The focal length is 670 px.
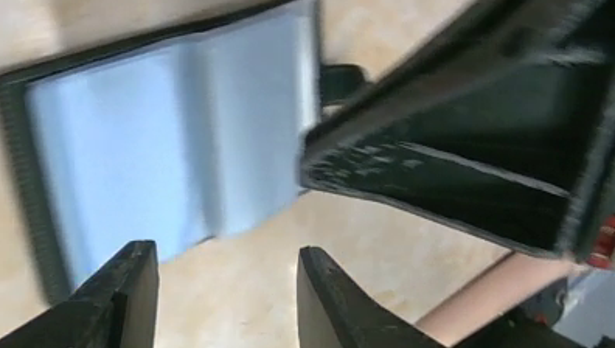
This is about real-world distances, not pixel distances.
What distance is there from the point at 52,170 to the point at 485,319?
15.24 inches

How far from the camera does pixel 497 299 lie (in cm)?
53.8

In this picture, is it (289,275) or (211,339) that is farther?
(289,275)

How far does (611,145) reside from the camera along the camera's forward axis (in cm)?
16.8

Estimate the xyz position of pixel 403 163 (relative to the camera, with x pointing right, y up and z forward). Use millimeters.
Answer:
(27, 3, 199)

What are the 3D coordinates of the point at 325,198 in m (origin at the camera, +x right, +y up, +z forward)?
(0.008, -0.013, 0.374)

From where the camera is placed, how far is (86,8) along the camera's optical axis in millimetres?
241

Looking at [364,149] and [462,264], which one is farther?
[462,264]

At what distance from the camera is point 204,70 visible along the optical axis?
275 mm

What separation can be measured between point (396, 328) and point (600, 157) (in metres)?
0.096

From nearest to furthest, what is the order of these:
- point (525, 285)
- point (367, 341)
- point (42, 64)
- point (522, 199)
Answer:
point (367, 341) → point (522, 199) → point (42, 64) → point (525, 285)

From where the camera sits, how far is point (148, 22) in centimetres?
26.2

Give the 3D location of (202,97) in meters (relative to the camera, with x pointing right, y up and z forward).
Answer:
(-0.045, 0.032, 0.279)

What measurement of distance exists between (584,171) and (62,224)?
0.600 ft

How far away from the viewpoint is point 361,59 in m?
0.358

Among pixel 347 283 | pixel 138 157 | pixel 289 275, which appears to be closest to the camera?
pixel 347 283

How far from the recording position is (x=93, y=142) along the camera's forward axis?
250 mm

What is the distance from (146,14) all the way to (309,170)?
0.102m

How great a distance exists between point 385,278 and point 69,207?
0.247 meters

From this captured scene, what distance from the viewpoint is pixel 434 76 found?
186 millimetres

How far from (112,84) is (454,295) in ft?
1.147

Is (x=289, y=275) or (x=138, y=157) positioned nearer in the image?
(x=138, y=157)

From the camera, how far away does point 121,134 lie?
258mm
